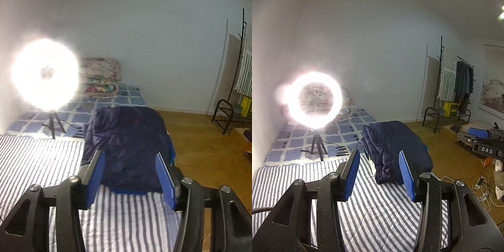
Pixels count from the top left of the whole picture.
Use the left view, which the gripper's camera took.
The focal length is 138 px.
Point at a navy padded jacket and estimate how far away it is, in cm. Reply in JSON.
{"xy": [127, 146], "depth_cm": 40.0}
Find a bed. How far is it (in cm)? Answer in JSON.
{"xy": [17, 163], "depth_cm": 40.1}
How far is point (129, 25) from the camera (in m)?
1.288
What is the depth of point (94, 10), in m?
1.163
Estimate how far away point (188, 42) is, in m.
1.415
